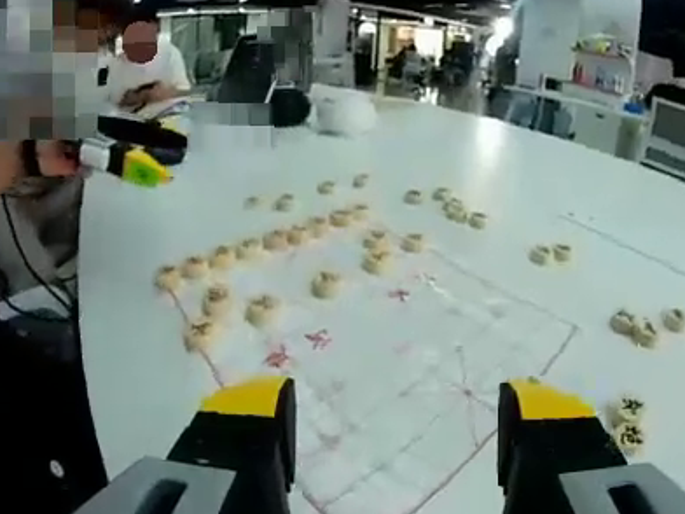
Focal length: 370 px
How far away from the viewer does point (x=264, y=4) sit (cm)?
Approximately 497cm

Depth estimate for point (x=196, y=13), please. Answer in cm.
Approximately 483cm

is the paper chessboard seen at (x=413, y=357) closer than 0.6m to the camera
Yes

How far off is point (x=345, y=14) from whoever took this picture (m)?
Approximately 4.90m

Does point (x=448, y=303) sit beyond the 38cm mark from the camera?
No

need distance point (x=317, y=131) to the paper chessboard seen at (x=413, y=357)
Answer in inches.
Approximately 27in

